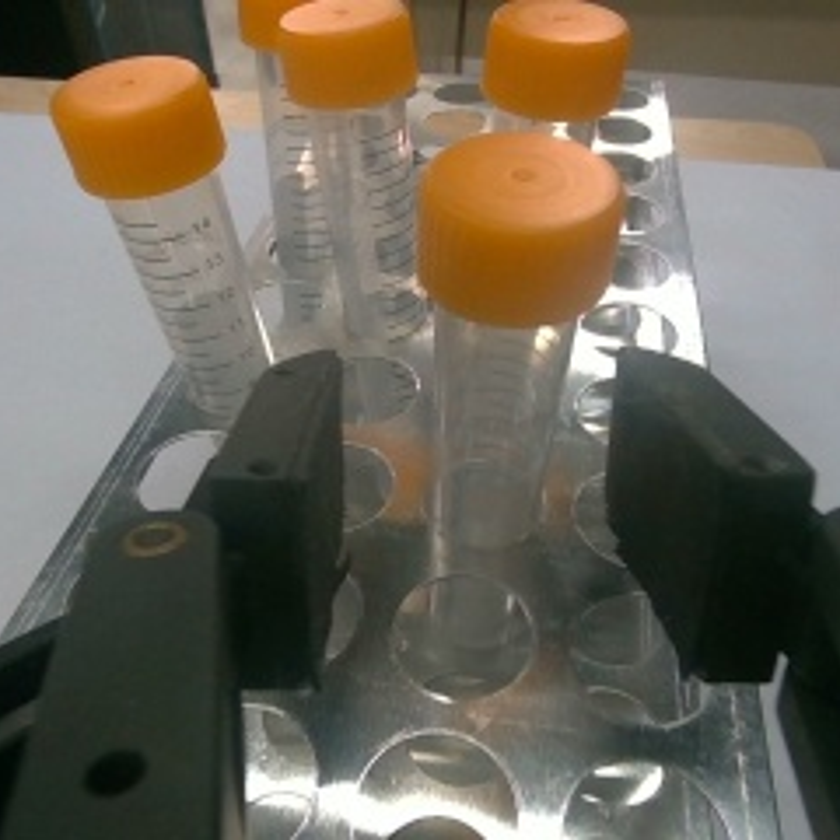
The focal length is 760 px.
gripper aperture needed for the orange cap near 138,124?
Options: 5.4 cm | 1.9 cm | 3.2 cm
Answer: 1.9 cm
